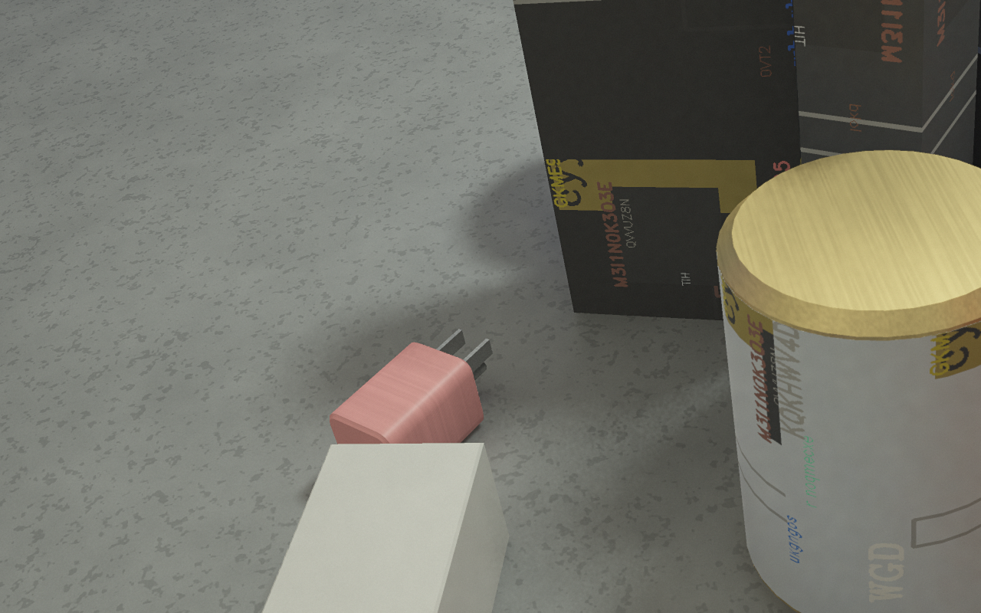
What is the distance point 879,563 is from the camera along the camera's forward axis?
0.982 feet

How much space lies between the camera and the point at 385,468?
35.0 cm

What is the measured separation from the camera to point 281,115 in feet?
2.136

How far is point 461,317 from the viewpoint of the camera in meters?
0.473

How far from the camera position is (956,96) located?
1.138 ft

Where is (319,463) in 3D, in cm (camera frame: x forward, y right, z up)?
(42.1, -5.9, -5.5)

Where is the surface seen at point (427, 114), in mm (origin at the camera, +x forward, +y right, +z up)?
(618, -32, 98)

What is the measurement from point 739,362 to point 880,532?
0.175ft

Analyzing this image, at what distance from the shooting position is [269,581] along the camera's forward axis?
38.1cm

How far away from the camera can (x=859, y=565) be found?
30.2cm

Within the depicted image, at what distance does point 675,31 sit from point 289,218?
244 mm

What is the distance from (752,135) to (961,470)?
0.472 feet

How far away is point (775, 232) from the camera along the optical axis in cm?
28.8

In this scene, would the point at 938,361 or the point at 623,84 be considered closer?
the point at 938,361

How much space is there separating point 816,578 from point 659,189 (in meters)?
0.151

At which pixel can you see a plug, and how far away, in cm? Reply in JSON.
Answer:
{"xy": [417, 398], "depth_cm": 39.3}

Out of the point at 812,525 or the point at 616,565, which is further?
the point at 616,565

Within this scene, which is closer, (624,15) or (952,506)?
(952,506)
